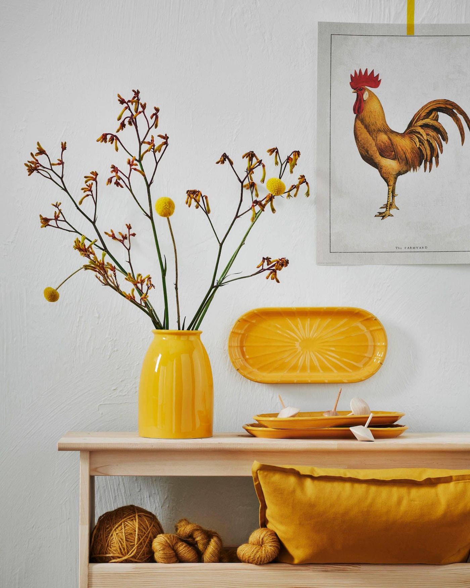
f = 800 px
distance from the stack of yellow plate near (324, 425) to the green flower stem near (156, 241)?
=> 0.43 m
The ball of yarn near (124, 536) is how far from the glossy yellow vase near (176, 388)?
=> 0.25 m
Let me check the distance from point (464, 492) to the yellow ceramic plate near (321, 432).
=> 0.25 m
